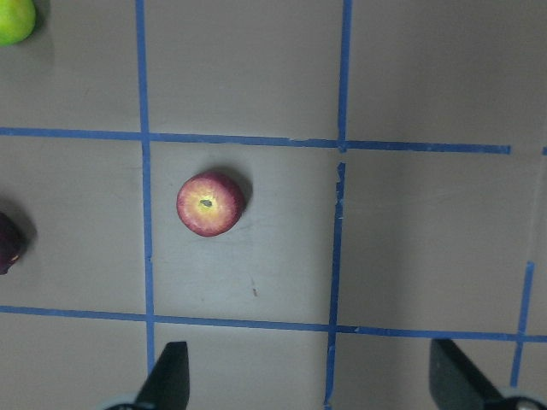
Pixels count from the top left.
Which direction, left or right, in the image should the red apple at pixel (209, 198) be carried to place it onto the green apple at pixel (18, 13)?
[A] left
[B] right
A
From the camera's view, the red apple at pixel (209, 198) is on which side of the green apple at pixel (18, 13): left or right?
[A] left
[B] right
B
